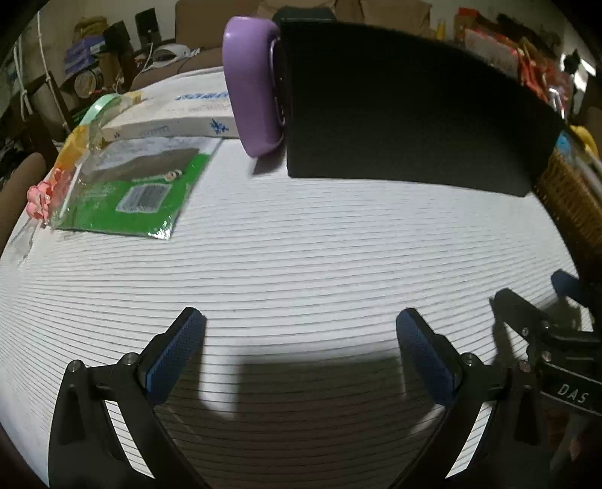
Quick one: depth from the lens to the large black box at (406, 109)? Roughly 12.6 cm.
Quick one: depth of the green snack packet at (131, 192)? Roughly 17.2 cm.
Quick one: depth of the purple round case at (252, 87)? Roughly 12.3 cm.
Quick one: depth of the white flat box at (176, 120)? Roughly 20.9 cm.
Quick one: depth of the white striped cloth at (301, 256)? Roughly 13.5 cm.
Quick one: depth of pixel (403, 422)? Roughly 7.9 cm.
